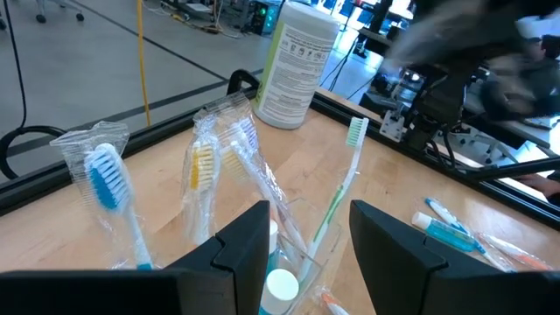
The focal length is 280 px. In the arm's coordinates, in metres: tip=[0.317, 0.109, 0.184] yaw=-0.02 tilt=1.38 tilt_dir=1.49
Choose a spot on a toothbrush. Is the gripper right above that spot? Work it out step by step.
Toothbrush: at (106, 169)
Where the gripper would land: below the picture
Error right in the picture ≈ -0.085 m
Error up in the picture ≈ 0.019 m
Picture right, in the arm's axes = (cos(yaw), sin(yaw)) = (cos(-0.02), sin(-0.02)) = (1.000, -0.020)
Picture up, in the arm's axes = (-sin(yaw), cos(yaw)) = (0.020, 1.000)
Move = error right · picture right + error up · picture up = -0.085 · (1.000, -0.020) + 0.019 · (0.020, 1.000) = (-0.085, 0.021) m
Goal = tip + move = (0.317, 0.109) + (-0.085, 0.021) = (0.232, 0.130) m
Distance to move = √((-0.085)² + 0.021²) = 0.088 m
Lined up (within 0.02 m)? 0.088 ≥ 0.02, so no
